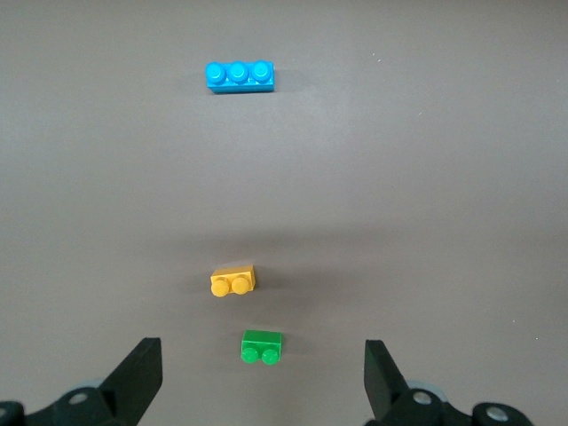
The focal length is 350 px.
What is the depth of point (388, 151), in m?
0.532
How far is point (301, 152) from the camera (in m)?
0.532
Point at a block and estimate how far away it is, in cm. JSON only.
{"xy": [233, 77], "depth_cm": 46.5}
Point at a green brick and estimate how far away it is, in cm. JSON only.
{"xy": [261, 345], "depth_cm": 53.9}
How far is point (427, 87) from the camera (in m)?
0.517
